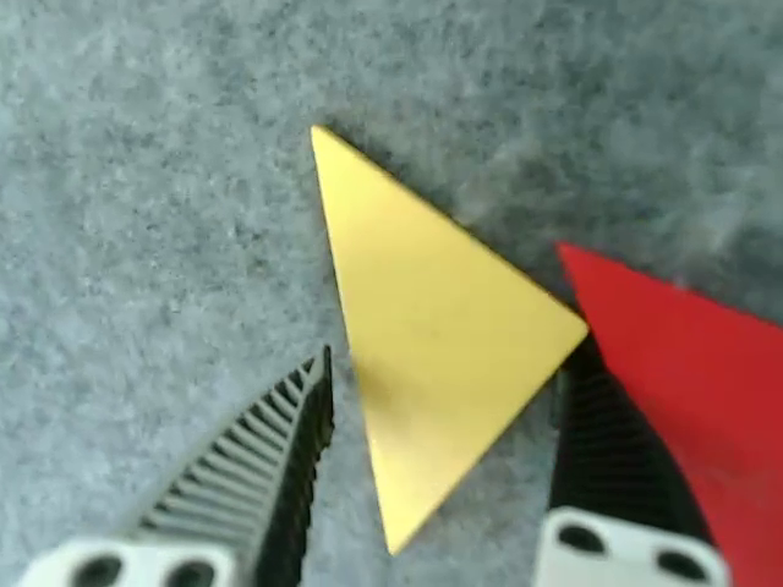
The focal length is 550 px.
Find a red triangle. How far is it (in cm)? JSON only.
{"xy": [696, 379], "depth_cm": 11.0}
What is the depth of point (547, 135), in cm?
10.6
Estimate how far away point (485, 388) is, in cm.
11.6
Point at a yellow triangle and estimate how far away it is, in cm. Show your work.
Position in the image: (428, 354)
Endpoints: (348, 341), (560, 301)
Apparent size = sqrt((560 - 348)**2 + (341 - 301)**2) = 216 px
Real size ~ 4.5 cm
Depth = focal length * real size / apparent size = 550 * 4.5 / 216 = 11.5 cm
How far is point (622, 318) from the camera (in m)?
0.111
